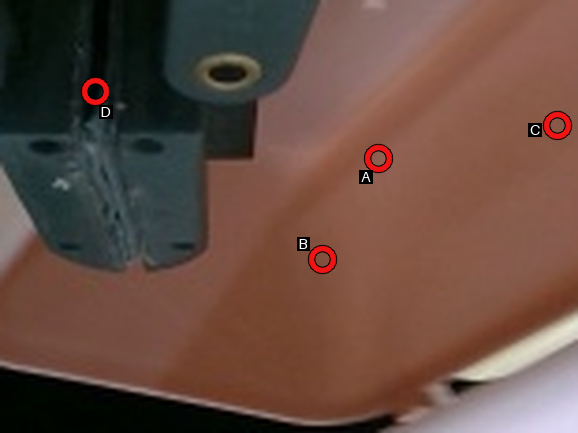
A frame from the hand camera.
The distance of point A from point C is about 8.5 centimeters.
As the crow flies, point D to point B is 26.7 centimeters.
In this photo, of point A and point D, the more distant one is point A.
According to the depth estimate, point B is 34.0 centimeters from the camera.
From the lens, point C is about 26.7 centimeters away.
